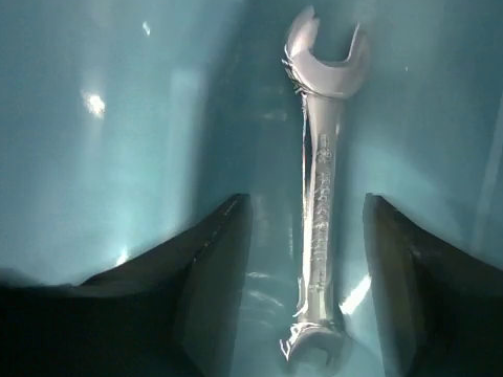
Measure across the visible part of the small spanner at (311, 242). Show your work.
True span ≈ 13.8 cm
Edge pixels: (303, 352), (326, 65)
Span in the image = √((326 − 303)² + (352 − 65)²) = 288 px
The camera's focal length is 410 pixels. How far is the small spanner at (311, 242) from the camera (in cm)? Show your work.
Distance from the camera = focal length × true span ÷ span in the image = 410 × 13.8 ÷ 288 = 19.6 cm
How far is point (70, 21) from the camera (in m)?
0.210
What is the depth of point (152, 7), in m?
0.205
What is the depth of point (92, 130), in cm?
22.0
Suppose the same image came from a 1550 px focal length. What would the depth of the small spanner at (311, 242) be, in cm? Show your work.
Distance from the camera = focal length × true span ÷ span in the image = 1550 × 13.8 ÷ 288 = 74.3 cm
